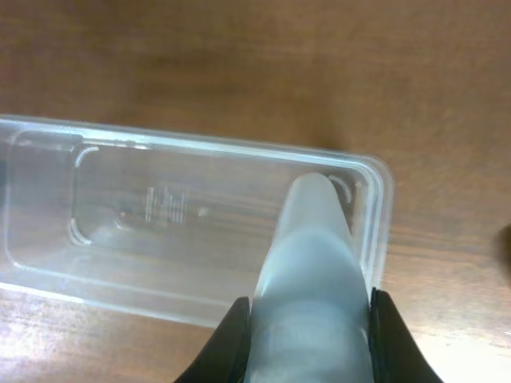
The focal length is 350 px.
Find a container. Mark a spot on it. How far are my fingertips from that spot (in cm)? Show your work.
Where the fingertips would meet: pixel (288, 317), depth ≈ 9.5 cm
Container: pixel (128, 227), depth ≈ 35.5 cm
Forward = object depth − fingertip depth = 35.5 − 9.5 = 26.0 cm
Right of the fingertips ≈ -16.6 cm
Down from the fingertips ≈ 0.3 cm
Distance = √(forward² + right² + down²) = √(26.0² + (-16.6)² + 0.3²) = 30.8 cm
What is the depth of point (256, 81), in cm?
33.5
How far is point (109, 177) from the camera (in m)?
0.355
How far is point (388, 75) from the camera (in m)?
0.322
